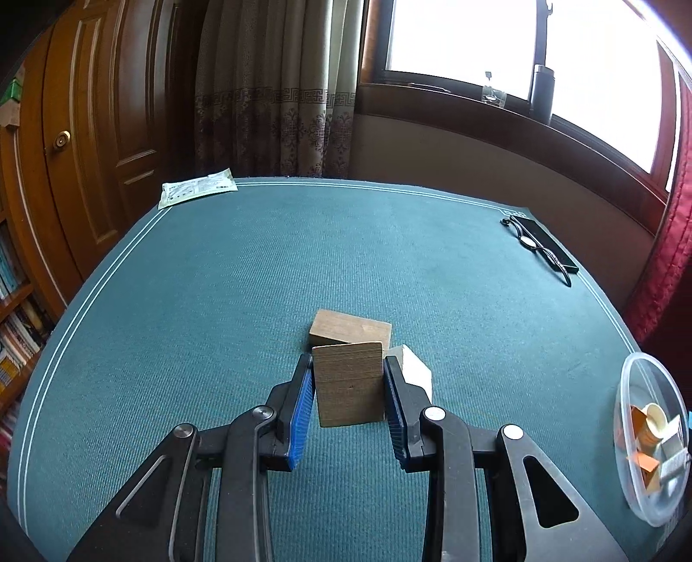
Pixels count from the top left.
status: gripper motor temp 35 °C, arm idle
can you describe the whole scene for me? a black gripper reaches over a teal-covered table, with blocks near its jaws and a clear tub of small pieces off to the right. a white packet and a pair of glasses lie toward the far side of the table. behind it are a wooden door, curtains, a bright window and some bookshelves on the left.
The surface at (555,167) is less than 40 inches from camera, true? Yep.
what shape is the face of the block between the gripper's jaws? it's roughly square.
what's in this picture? a two-jawed gripper is holding a wooden block over a teal table with a few other things on it.
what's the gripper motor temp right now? 35 °c
